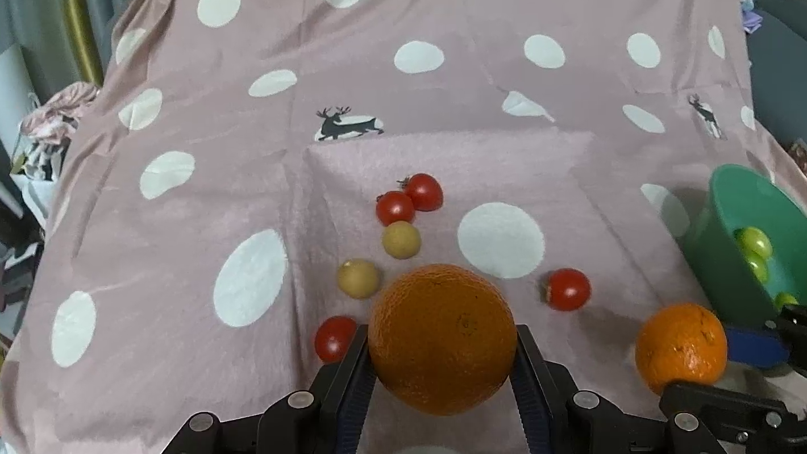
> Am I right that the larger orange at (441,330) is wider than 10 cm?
no
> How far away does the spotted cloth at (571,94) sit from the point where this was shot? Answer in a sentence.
Along the camera's viewing axis, the spotted cloth at (571,94) is 42.3 cm out.
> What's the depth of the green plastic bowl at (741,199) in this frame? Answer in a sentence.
From the viewpoint of this photo, the green plastic bowl at (741,199) is 26.1 cm away.
